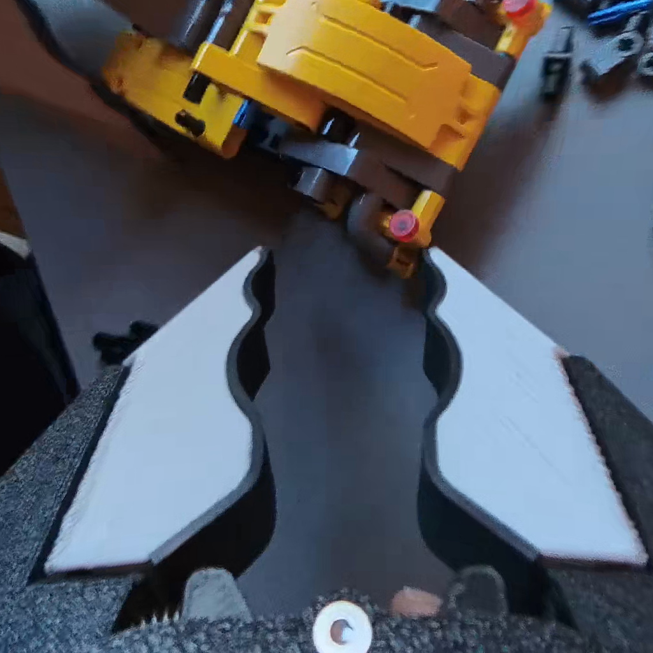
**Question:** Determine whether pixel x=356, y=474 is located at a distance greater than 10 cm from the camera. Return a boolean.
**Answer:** true

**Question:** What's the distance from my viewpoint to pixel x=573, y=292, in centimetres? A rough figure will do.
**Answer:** 14 cm

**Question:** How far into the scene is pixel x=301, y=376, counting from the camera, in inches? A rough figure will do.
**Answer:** 7 in

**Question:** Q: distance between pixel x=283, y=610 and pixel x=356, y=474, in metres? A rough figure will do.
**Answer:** 0.05 m

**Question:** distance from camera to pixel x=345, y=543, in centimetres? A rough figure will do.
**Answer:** 15 cm

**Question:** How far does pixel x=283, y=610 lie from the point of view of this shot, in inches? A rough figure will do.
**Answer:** 6 in

